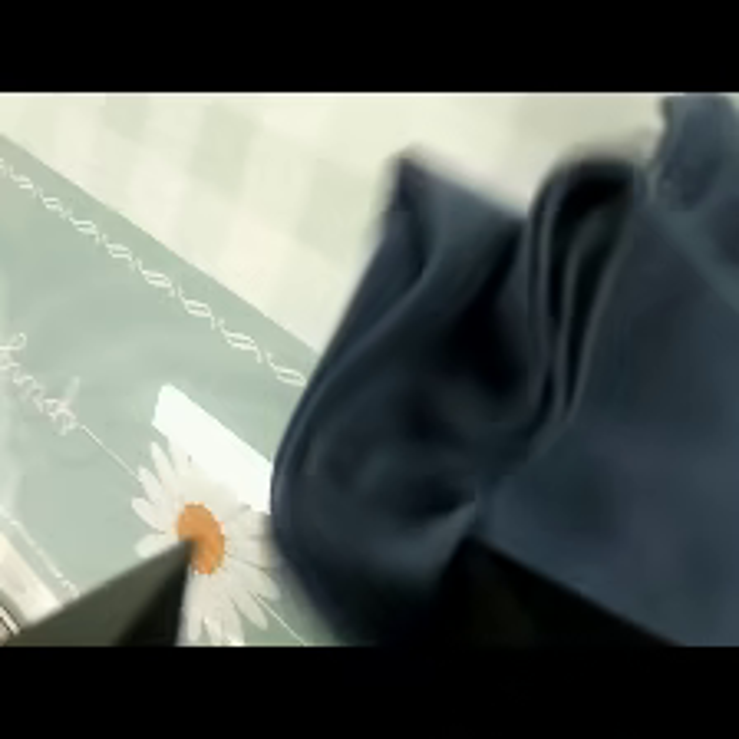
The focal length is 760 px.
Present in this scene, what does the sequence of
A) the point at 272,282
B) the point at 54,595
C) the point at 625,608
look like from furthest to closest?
the point at 54,595 > the point at 272,282 > the point at 625,608

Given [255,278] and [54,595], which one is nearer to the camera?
[255,278]

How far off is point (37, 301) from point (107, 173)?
4.48 inches

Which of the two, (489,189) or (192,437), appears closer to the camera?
(489,189)

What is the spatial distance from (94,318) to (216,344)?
11.1 cm

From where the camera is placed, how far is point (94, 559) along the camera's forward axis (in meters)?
0.506

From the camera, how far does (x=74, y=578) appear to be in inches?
20.75

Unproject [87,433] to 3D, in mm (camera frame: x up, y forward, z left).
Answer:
(-15, 486, 150)

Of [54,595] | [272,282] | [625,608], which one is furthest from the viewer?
[54,595]

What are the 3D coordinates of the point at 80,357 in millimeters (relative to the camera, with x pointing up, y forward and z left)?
(33, 478, 152)

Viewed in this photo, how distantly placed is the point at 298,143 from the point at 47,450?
11.63 inches

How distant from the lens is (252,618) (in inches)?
16.10

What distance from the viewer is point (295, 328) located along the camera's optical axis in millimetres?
354

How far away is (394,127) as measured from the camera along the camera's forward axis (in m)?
0.304

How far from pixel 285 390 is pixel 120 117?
0.607ft

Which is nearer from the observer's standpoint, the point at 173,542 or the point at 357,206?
the point at 357,206

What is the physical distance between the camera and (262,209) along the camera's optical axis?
0.357 m

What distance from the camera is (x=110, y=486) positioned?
47.8 centimetres

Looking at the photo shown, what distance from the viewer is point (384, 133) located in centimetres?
30.8

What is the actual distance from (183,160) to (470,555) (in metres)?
0.282

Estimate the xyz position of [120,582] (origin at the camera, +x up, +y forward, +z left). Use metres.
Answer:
(-0.037, 0.162, 0.043)

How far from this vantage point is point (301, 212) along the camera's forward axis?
1.120 feet

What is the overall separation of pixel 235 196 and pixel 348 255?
0.250 feet
